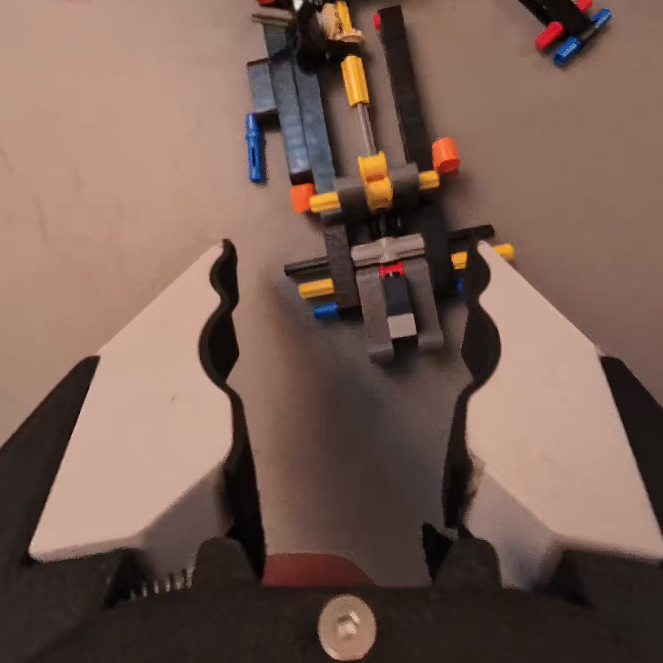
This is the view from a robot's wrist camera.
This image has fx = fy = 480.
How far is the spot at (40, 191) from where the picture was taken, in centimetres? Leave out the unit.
17.4

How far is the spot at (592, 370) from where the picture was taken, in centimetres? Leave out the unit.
8.5

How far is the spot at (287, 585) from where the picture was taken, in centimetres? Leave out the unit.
17.1

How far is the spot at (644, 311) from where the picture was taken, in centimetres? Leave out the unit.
16.1

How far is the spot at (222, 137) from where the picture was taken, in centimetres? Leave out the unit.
17.0

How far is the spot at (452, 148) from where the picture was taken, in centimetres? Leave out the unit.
14.7

